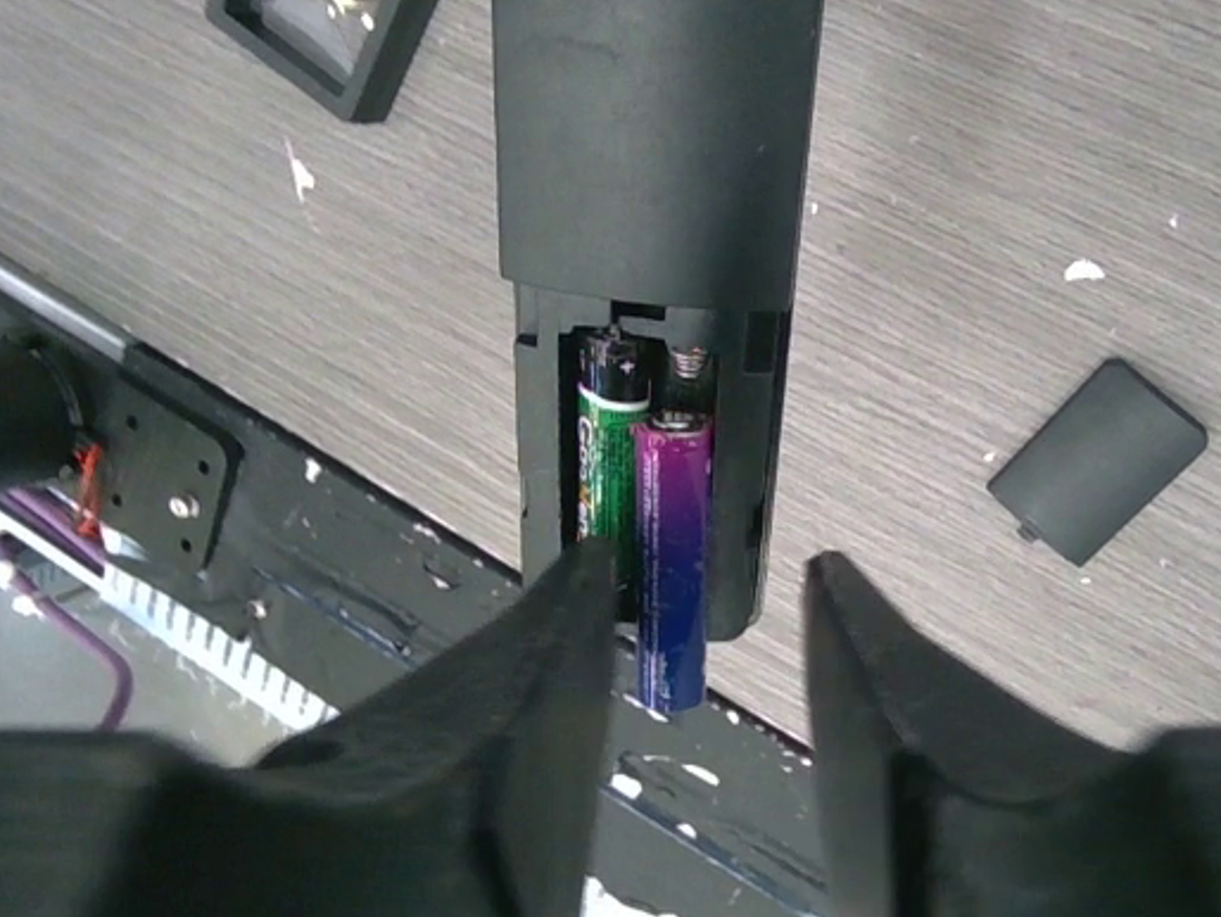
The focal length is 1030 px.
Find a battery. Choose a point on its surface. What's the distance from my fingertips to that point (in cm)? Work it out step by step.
Where the fingertips would meet: at (706, 561), depth ≈ 14.9 cm
Battery: at (675, 440), depth ≈ 13.5 cm
Ahead = object depth − fingertip depth = 13.5 − 14.9 = -1.4 cm
Right of the fingertips ≈ -0.4 cm
Down from the fingertips ≈ -1.7 cm
Total distance = √(ahead² + right² + down²) = √((-1.4)² + (-0.4)² + (-1.7)²) = 2.2 cm
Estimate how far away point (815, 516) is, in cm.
34.9
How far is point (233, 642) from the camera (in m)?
0.454
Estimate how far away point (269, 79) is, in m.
0.376
